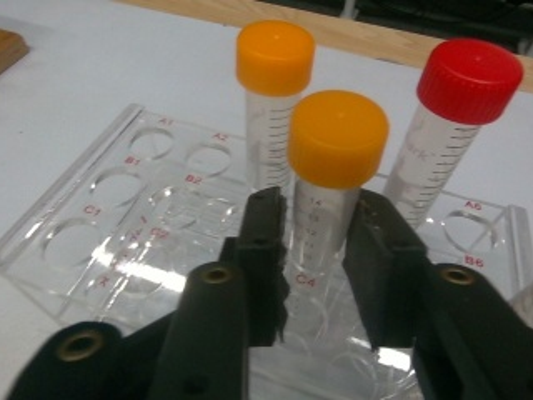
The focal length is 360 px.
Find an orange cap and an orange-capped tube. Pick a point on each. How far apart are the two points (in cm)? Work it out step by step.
Orange cap: at (340, 120), depth ≈ 6.3 cm
Orange-capped tube: at (275, 45), depth ≈ 9.0 cm
Difference in the image plane ≈ 2.7 cm
Depth difference = 9.0 - 6.3 = 2.7 cm
Distance = √(difference in the image plane² + depth difference²) = √(2.7² + 2.7²) = 3.8 cm
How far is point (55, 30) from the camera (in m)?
0.307
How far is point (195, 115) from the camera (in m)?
0.252
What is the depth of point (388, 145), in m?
0.243
